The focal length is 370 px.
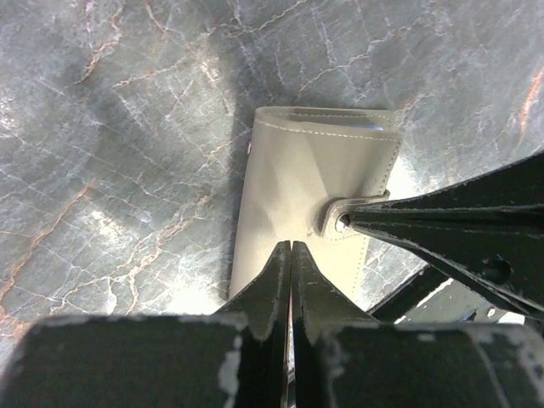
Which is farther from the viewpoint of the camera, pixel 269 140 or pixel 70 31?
pixel 269 140

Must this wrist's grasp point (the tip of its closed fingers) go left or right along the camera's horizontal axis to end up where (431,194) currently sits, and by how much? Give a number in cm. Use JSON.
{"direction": "right", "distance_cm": 5.2}

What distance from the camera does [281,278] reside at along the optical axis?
0.105 meters

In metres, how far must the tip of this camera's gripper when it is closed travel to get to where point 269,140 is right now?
0.046

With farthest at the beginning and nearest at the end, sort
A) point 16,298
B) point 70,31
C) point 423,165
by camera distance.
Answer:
point 423,165
point 16,298
point 70,31

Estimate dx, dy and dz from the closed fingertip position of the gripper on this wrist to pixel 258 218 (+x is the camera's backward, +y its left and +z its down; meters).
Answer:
(-0.015, 0.014, -0.013)

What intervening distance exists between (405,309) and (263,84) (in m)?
0.205

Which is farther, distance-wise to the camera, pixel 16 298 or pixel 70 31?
pixel 16 298

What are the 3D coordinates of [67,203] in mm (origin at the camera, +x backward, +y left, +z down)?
(-140, 75, 0)

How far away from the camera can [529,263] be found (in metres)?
0.093

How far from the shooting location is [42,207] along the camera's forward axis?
0.137 metres

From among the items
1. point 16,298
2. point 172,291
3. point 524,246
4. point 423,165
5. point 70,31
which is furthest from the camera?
point 423,165

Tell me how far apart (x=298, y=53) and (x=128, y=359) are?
142mm

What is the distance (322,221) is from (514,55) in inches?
6.02

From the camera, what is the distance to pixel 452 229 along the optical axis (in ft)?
0.400

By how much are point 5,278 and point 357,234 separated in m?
0.149

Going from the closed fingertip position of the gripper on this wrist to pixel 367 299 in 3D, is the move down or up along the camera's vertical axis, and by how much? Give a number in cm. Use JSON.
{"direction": "down", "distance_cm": 4.6}

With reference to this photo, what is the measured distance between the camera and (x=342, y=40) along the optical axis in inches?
6.13

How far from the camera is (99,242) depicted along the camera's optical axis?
0.497ft

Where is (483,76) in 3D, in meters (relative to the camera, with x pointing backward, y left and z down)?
(-0.200, -0.120, -0.072)

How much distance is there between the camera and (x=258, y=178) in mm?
157

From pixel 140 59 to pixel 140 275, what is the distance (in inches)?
3.54

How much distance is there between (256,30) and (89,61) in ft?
0.194

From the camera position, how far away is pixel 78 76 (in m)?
0.124

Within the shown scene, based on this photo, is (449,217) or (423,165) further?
(423,165)

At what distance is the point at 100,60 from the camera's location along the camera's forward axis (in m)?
0.124

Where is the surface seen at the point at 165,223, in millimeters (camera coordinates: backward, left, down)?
(-160, 45, 8)
